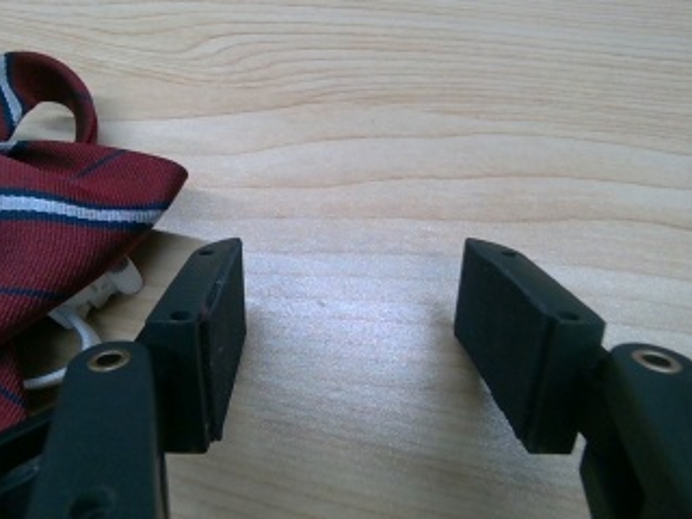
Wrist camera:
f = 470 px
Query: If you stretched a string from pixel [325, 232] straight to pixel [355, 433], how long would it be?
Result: Somewhere around 51 mm.
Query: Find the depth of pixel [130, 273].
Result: Looks like 108 mm.
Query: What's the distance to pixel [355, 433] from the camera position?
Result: 102 mm, roughly.
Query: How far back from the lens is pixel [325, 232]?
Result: About 125 mm.
